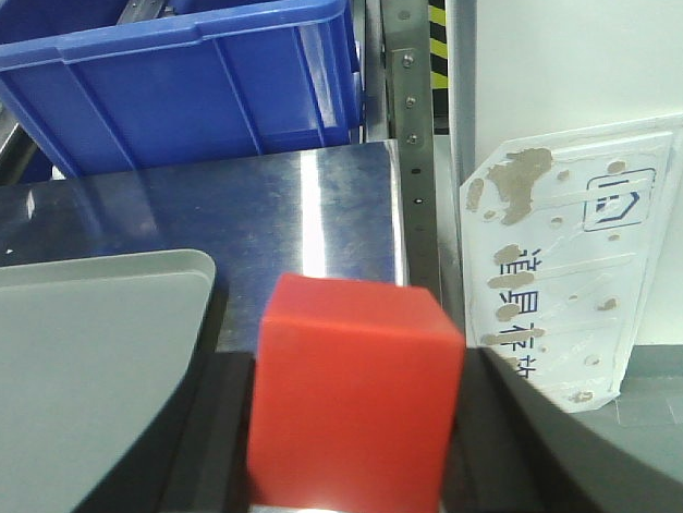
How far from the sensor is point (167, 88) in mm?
493

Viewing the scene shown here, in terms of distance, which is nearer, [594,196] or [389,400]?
[389,400]

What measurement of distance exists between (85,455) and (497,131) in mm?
653

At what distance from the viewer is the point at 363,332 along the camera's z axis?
95 mm

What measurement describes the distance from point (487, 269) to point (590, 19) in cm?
40.1

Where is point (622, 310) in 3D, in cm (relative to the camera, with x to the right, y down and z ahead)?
(50.3, 9.7, 97.1)

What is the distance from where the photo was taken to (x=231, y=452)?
8.7 centimetres

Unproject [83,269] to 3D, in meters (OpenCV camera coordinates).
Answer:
(-0.205, 0.010, 0.428)

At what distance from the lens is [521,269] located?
89.6 cm

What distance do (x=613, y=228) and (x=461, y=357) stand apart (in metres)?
0.85

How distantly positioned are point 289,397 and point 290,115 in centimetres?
45.5

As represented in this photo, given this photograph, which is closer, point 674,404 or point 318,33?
point 318,33

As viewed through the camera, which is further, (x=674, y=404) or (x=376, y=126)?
(x=674, y=404)

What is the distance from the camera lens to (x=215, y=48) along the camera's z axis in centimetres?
45.8

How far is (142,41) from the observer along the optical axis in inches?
17.21

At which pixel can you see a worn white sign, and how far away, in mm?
(570, 247), 867 mm

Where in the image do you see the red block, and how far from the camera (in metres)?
(353, 400), 0.097 metres

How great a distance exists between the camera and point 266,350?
94mm

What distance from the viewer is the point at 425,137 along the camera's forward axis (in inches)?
26.49
